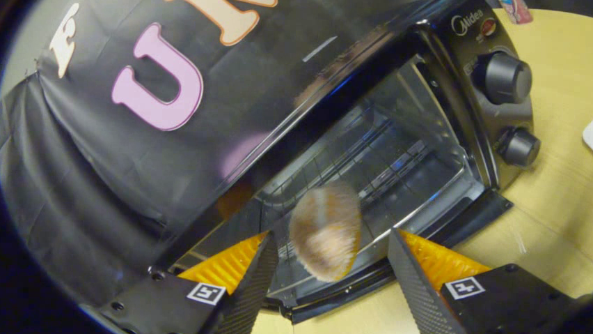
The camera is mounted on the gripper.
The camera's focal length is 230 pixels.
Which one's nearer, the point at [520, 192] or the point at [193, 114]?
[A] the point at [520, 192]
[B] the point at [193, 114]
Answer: [A]
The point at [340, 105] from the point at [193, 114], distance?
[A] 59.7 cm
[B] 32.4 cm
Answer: [A]
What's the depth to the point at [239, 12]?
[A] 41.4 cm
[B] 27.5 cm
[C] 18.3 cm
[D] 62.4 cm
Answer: [A]
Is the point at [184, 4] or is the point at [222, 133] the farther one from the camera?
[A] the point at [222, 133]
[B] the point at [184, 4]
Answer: [A]
